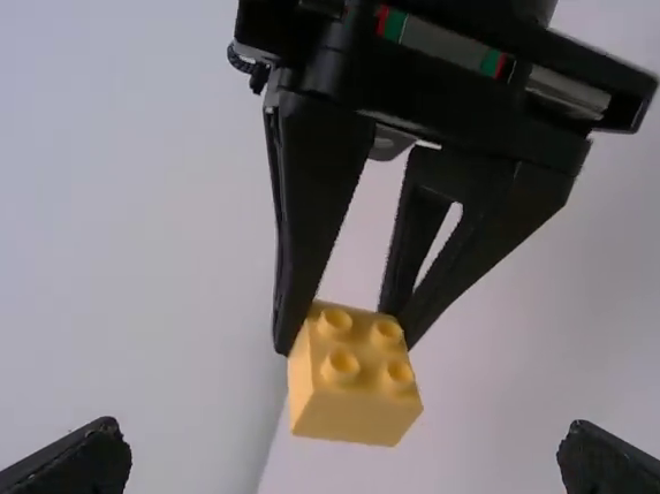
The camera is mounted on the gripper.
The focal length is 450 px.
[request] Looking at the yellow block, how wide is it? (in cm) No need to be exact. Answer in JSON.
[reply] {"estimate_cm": 4}
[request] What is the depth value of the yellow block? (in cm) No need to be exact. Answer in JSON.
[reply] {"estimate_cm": 11}
